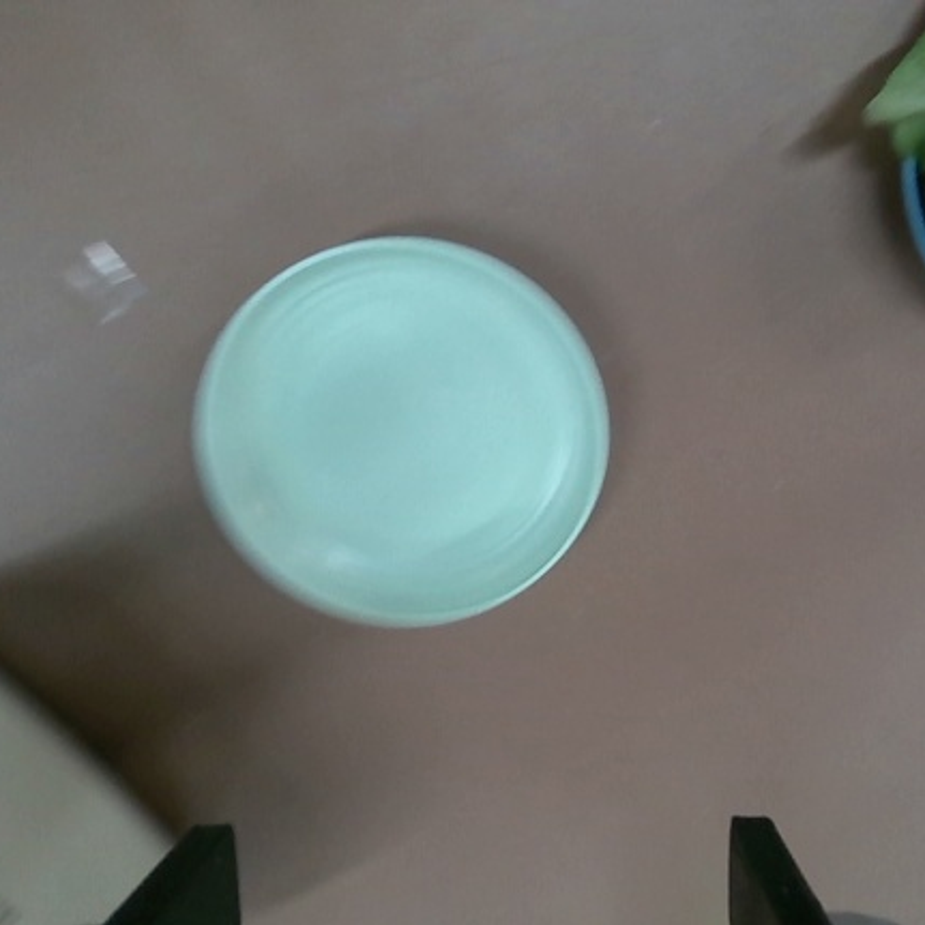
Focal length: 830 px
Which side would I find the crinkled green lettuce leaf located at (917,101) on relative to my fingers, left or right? Right.
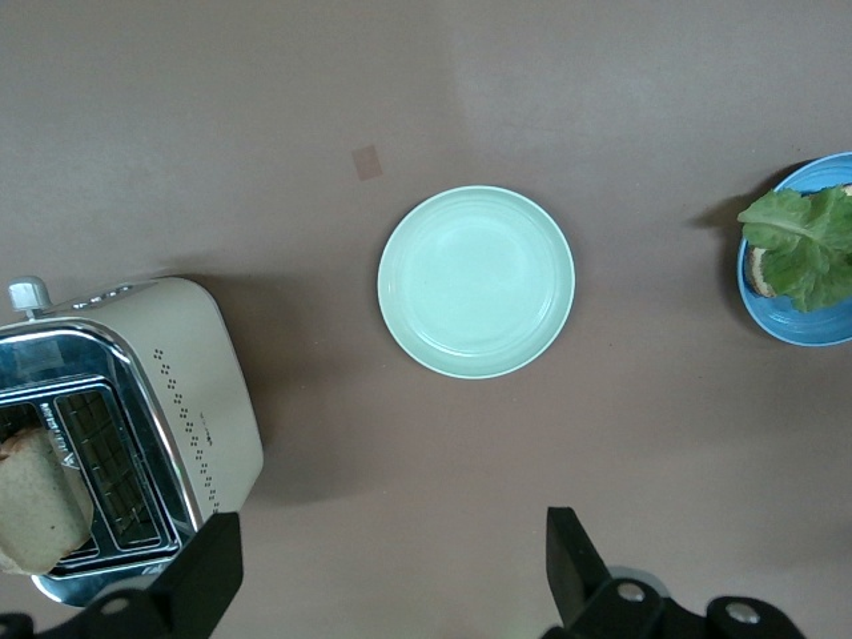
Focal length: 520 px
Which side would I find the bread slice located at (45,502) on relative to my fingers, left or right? Left.
